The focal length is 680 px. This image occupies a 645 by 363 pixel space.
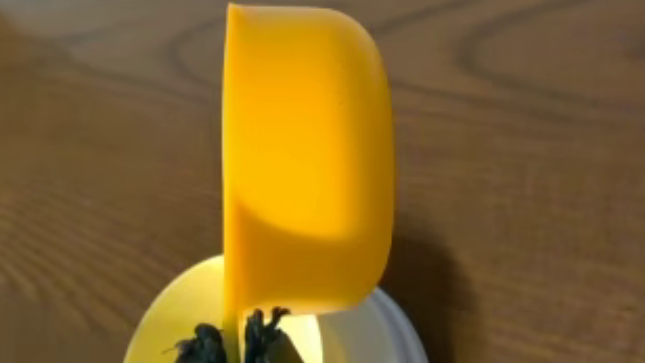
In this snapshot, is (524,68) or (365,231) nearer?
(365,231)

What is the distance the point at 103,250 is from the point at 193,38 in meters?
0.20

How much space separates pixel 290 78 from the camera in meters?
0.10

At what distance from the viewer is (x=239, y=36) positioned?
0.11 metres

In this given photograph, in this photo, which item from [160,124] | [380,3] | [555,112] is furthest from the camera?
[160,124]

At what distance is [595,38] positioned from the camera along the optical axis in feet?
1.28

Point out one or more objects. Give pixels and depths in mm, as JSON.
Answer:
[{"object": "scoop", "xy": [310, 162], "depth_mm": 102}]

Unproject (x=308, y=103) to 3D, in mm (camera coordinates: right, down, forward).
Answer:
(-2, -12, 103)

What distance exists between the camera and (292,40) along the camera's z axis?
108 millimetres

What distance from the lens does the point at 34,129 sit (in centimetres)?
68.1

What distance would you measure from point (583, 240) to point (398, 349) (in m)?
0.10

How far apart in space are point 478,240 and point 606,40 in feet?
0.42

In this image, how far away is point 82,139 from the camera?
621mm

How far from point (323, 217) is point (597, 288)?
10.43 inches

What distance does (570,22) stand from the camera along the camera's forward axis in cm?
40.2

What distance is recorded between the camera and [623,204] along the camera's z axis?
13.54 inches

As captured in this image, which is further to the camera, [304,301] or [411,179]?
[411,179]

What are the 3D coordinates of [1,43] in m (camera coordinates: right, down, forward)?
(-0.421, -0.181, 0.831)
